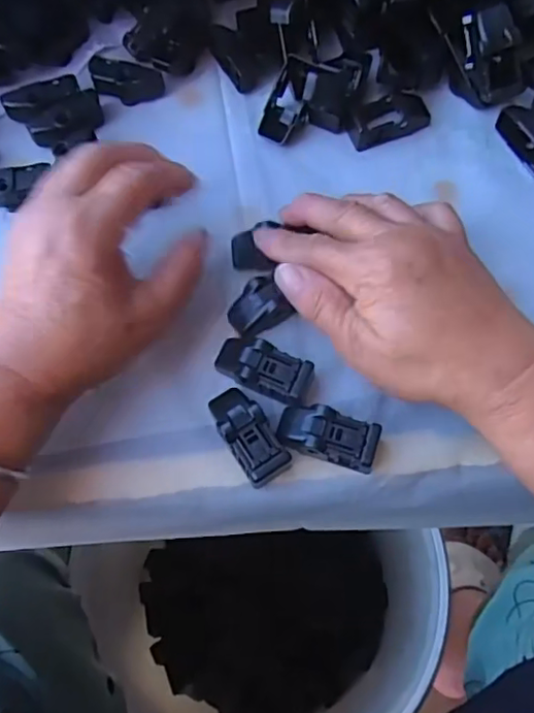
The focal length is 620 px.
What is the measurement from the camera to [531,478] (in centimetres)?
27.0

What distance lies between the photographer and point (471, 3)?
1.211 feet

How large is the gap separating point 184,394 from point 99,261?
86 millimetres

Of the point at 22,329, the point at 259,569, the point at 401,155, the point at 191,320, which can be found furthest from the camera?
the point at 259,569

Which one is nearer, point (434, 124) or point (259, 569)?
point (434, 124)

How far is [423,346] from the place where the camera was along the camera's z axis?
27.1 centimetres

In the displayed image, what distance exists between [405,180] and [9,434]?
0.257 metres

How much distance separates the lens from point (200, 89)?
15.49 inches

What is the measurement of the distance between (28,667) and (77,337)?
19.8 centimetres

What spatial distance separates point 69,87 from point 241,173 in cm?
12.0

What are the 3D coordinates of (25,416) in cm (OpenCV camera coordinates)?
(-10.3, 2.5, 26.6)

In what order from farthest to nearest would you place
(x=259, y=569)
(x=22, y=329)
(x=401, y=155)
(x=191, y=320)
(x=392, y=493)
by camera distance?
(x=259, y=569) > (x=401, y=155) > (x=191, y=320) > (x=392, y=493) > (x=22, y=329)

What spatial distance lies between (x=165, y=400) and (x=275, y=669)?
1.356 ft

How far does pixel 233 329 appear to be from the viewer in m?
0.334

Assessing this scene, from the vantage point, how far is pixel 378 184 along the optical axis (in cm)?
36.8

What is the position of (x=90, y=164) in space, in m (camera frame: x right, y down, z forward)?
(-0.081, -0.088, 0.285)

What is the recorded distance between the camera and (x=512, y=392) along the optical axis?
0.266 m

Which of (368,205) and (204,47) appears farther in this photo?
(204,47)

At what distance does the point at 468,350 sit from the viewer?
0.269 m

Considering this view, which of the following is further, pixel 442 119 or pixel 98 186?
pixel 442 119

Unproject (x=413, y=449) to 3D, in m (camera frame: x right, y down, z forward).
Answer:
(0.073, 0.046, 0.309)

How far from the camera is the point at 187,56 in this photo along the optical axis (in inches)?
15.49

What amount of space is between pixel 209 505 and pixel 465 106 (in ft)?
0.936
